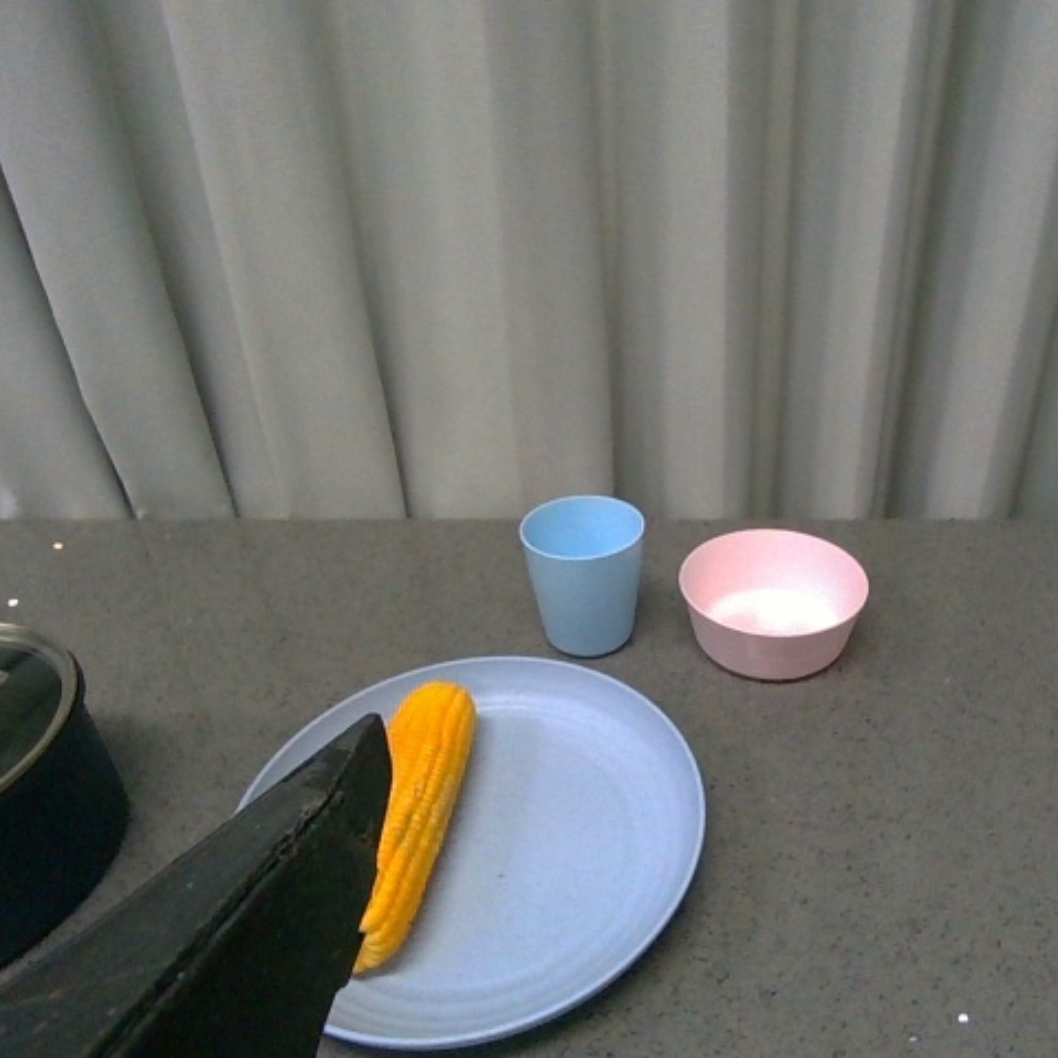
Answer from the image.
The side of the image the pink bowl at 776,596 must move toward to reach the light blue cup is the left.
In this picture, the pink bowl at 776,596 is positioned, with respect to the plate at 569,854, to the right.
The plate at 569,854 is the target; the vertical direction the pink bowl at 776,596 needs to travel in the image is down.
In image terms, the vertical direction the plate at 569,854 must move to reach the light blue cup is up.
